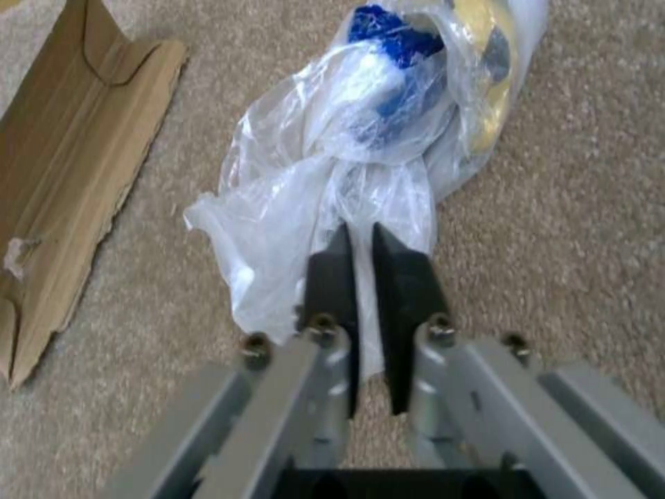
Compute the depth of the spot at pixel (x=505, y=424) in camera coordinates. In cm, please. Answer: About 6.6 cm.
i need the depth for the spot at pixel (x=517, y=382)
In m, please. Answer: About 0.068 m.
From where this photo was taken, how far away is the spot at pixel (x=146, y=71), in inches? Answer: About 9.5 in.
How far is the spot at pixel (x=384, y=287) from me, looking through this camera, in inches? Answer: About 4.4 in.
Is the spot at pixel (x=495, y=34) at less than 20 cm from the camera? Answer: Yes.
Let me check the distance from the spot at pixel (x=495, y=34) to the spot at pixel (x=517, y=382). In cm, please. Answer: About 9.9 cm.
